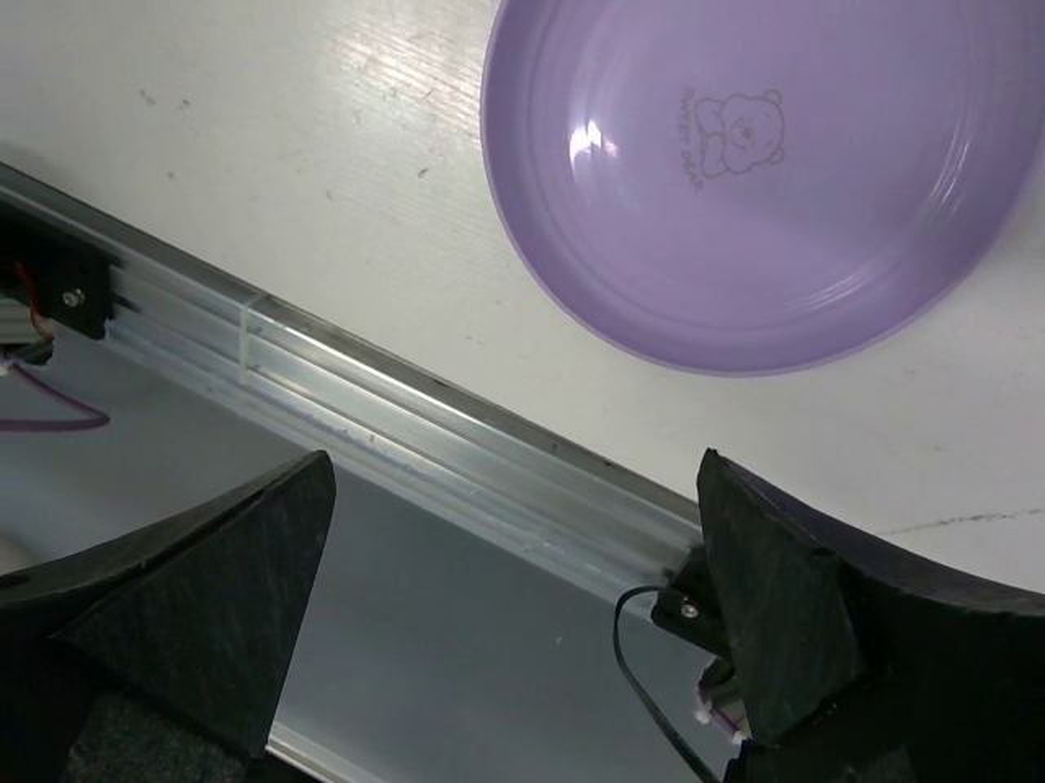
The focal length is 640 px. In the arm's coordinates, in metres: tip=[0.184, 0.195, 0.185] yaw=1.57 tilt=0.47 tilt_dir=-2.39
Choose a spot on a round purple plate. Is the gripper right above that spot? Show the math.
Round purple plate: at (745, 186)
Where the gripper would land: (654, 245)
Error right in the image ~ 0.035 m
Error up in the image ~ 0.028 m
Image right, in the arm's axes = (cos(yaw), sin(yaw)) = (cos(1.57), sin(1.57)) = (0.001, 1.000)
Image up, in the arm's axes = (-sin(yaw), cos(yaw)) = (-1.000, 0.001)
Move = error right * image right + error up * image up = 0.035 * (0.001, 1.000) + 0.028 * (-1.000, 0.001) = (-0.028, 0.035) m
New position = tip + move = (0.184, 0.195) + (-0.028, 0.035) = (0.156, 0.230) m
Distance to move = sqrt((-0.028)**2 + 0.035**2) = 0.045 m
Lined up (within 0.02 m)? 0.045 >= 0.02, so no
